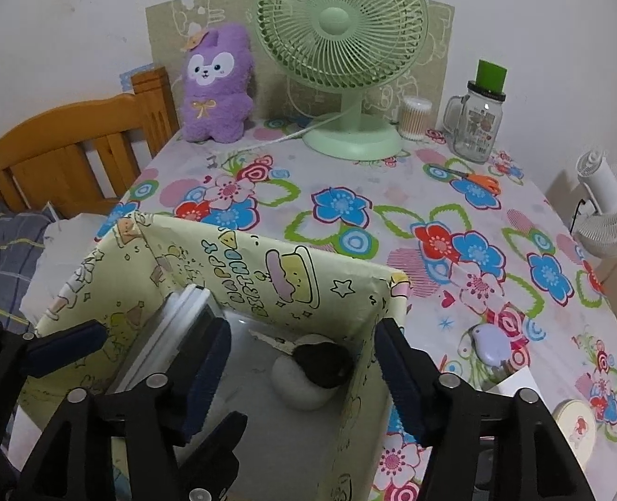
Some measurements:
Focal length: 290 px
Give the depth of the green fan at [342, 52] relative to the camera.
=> Approx. 280 mm
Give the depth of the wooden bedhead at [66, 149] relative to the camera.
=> Approx. 512 mm
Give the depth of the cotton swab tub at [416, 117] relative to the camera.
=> Approx. 456 mm
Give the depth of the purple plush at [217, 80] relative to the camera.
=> Approx. 399 mm
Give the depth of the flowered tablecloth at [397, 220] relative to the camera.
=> Approx. 325 mm
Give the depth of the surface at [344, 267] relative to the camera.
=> Approx. 154 mm
